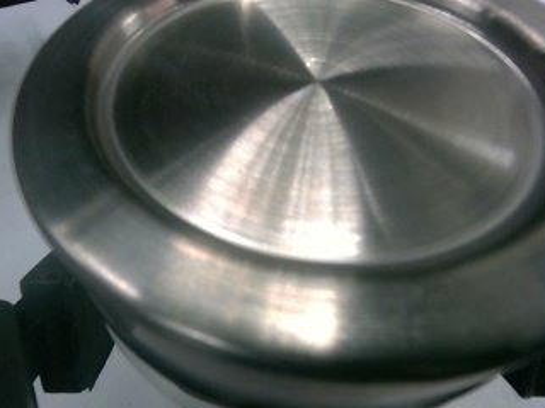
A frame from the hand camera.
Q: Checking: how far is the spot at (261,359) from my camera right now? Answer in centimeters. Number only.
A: 5.3
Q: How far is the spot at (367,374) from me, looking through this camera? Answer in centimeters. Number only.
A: 5.3
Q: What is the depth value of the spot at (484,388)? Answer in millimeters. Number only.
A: 156
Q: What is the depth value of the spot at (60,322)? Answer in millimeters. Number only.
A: 72
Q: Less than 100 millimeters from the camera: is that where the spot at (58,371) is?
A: yep
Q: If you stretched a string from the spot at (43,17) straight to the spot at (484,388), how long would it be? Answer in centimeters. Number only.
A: 43.7
